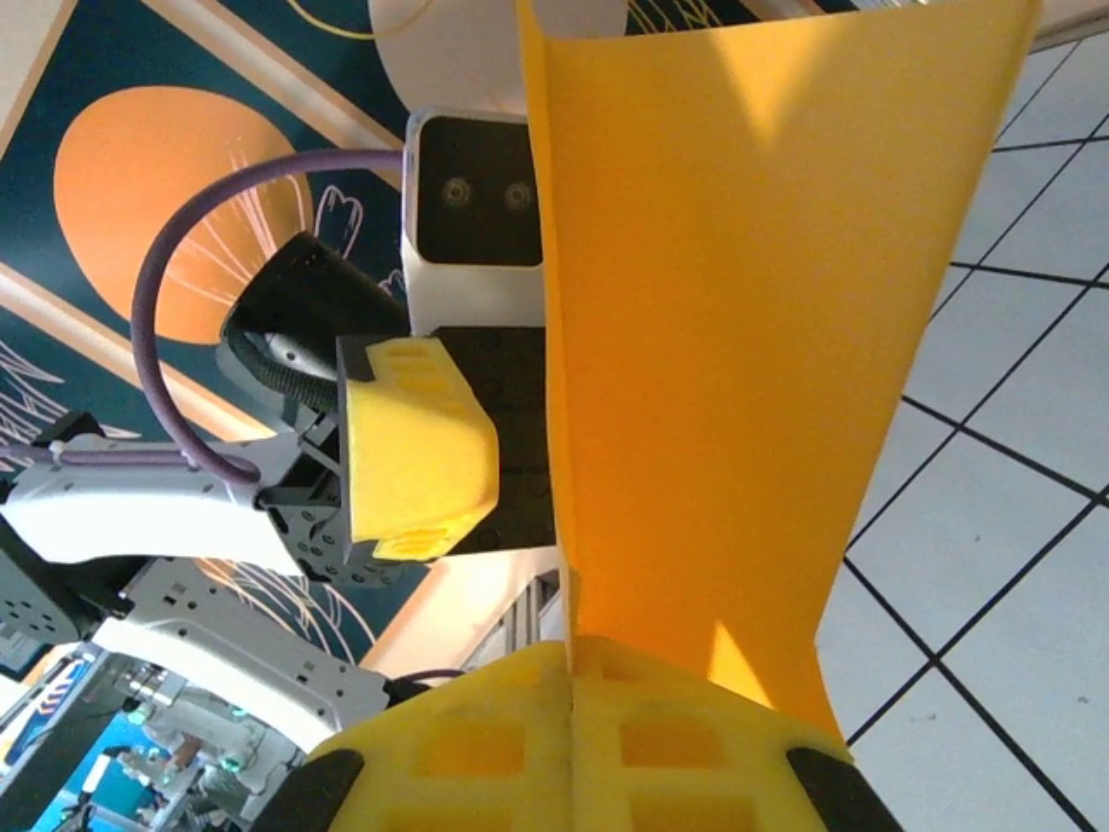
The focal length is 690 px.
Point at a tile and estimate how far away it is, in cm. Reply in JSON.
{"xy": [979, 512], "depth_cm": 34.4}
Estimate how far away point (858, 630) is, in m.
0.366
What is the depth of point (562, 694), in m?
0.074
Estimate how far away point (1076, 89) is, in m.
0.483
